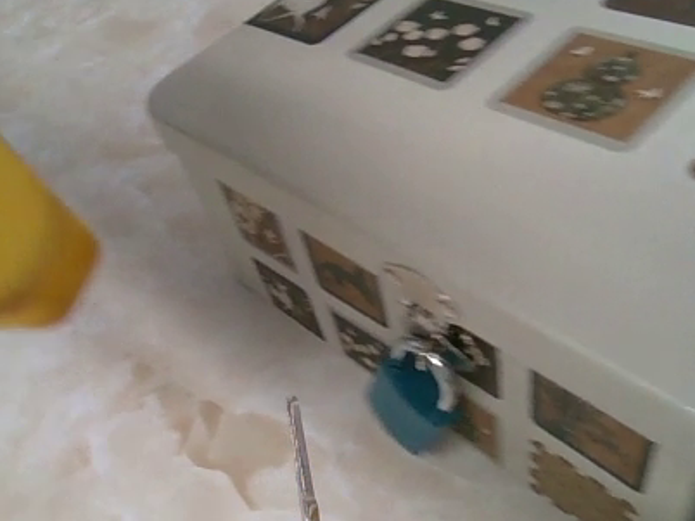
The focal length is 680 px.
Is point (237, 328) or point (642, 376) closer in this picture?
point (642, 376)

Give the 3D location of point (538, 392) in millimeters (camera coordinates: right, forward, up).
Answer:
(40, 142, -27)

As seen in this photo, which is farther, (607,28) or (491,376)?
(607,28)

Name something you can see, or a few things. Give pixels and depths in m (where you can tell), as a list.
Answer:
- cream patterned box (592,182): 0.145 m
- key (305,468)
- tiny blue padlock (412,393): 0.176 m

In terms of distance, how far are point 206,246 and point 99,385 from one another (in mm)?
74

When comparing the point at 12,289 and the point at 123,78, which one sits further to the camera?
the point at 123,78

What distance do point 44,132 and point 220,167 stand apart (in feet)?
0.784

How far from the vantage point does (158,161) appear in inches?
13.32

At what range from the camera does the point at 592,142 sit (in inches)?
6.03

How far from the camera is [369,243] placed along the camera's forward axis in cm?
15.4

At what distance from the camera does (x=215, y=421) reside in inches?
8.86

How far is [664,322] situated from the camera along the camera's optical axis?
0.118 meters

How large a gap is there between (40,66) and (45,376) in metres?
0.268

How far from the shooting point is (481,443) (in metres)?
0.190

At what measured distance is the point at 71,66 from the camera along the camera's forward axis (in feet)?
1.419

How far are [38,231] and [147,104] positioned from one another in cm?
14.5

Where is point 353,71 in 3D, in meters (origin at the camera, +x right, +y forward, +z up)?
(0.001, 0.194, 0.052)

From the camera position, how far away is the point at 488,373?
0.155 m
